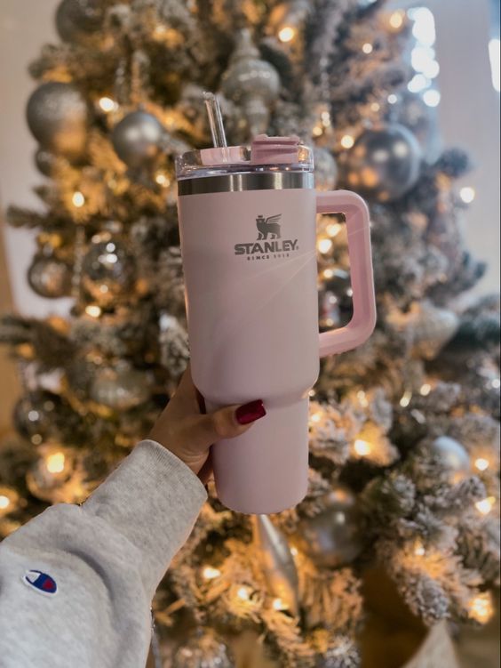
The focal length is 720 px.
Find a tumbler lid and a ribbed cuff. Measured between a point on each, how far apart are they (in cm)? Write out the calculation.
Tumbler lid: pixel (249, 157), depth ≈ 49.6 cm
Ribbed cuff: pixel (151, 504), depth ≈ 52.9 cm
Offset in the image plane ≈ 25.7 cm
Depth offset = 52.9 − 49.6 = 3.3 cm
Straight-line distance = √(offset in the image plane² + depth offset²) = √(25.7² + 3.3²) = 25.9 cm
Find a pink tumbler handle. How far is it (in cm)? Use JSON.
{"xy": [357, 272], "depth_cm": 57.1}
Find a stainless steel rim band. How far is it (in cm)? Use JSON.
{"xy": [245, 182], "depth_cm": 48.6}
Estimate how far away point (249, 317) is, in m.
0.51
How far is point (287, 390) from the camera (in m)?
0.53
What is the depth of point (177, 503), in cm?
54.2
